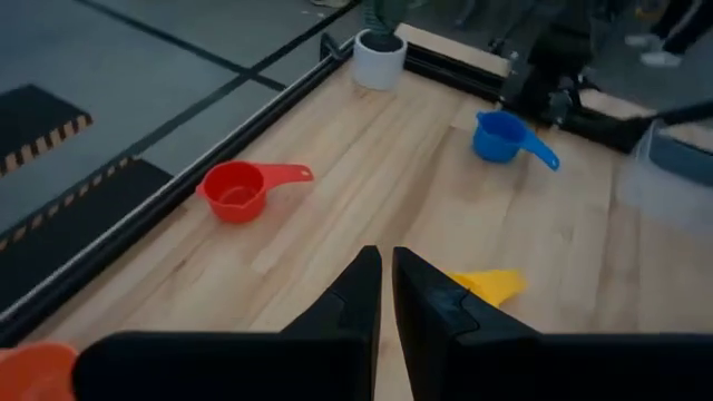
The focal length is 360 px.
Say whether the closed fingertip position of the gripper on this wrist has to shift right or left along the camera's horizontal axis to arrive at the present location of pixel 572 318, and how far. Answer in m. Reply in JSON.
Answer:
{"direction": "right", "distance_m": 0.246}

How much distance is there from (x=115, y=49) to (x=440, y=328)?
8.565 ft

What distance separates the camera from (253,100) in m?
1.919

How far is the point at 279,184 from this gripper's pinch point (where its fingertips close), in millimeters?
367

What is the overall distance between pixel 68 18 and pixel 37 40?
0.900 ft

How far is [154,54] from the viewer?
208.3cm

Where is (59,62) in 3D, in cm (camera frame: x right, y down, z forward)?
(-161.5, -76.2, 192.6)

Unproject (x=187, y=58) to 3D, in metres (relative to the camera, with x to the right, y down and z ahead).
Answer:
(-0.998, -0.850, 2.088)

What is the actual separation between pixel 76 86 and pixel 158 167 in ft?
2.516

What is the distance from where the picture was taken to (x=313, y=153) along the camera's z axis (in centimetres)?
55.4

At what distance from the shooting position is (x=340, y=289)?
75mm

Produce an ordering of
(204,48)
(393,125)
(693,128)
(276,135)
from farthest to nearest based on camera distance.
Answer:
(204,48) → (693,128) → (393,125) → (276,135)

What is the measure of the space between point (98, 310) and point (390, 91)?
0.551 metres

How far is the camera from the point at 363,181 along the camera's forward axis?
52.8cm

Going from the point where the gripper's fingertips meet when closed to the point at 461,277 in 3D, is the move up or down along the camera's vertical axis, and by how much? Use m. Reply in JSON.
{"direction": "down", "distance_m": 0.065}

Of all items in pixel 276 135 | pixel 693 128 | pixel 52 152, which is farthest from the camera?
pixel 52 152

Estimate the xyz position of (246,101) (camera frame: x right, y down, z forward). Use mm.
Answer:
(-594, -542, 1907)

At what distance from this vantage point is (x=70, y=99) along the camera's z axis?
176.4 cm

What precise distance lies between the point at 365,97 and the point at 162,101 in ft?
5.239

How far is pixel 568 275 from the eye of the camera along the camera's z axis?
1.527ft

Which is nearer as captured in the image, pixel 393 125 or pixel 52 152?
pixel 393 125

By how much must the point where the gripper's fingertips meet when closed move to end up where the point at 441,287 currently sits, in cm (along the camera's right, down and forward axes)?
(0.8, -0.1, -3.2)

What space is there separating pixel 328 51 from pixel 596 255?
0.579m

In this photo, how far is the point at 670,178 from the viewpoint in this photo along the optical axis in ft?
1.859

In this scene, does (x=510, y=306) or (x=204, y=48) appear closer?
(x=510, y=306)

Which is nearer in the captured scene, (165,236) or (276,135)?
(165,236)

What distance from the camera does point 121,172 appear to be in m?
1.535
